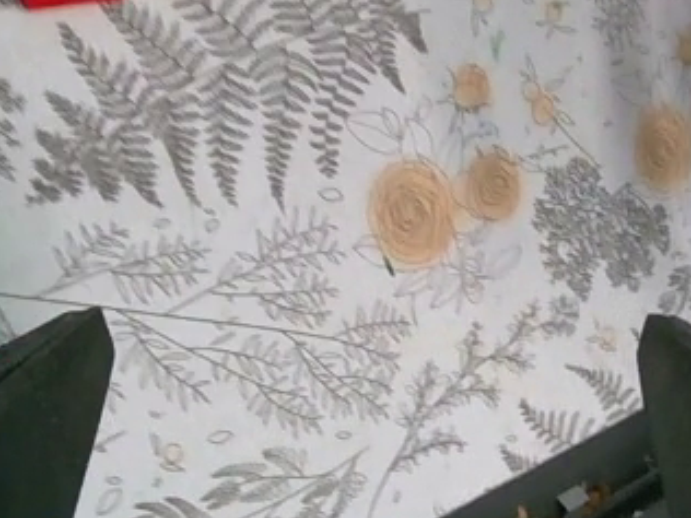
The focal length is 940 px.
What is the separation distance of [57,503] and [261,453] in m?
0.190

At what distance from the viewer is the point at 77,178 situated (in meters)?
0.283

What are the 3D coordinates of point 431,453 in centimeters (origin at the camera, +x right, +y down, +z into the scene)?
(3.3, 7.3, 35.5)

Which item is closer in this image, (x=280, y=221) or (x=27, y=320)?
(x=27, y=320)

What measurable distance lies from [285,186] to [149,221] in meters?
0.050

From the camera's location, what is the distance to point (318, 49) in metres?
0.326

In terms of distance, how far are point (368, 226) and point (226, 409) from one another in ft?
0.269

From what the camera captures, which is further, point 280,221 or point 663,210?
point 663,210

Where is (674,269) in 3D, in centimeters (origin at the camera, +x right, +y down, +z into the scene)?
(15.2, 0.5, 43.0)

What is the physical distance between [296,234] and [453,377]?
0.287ft

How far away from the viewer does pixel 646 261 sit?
42.0 centimetres

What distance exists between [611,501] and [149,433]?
23.1cm

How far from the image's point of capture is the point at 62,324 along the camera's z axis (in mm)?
138

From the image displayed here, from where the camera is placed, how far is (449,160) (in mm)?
358

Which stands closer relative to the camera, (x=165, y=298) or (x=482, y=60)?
(x=165, y=298)

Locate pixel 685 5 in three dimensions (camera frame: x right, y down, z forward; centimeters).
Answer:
(16.2, -12.1, 43.4)

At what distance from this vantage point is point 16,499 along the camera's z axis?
4.57 inches

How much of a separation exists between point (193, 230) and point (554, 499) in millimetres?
213

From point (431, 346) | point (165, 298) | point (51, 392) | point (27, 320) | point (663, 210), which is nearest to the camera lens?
point (51, 392)

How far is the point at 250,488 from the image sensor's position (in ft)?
1.033

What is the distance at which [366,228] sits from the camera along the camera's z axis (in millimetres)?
339

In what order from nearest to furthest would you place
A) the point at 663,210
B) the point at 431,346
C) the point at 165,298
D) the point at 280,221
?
the point at 165,298
the point at 280,221
the point at 431,346
the point at 663,210

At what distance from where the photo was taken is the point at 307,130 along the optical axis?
1.065ft
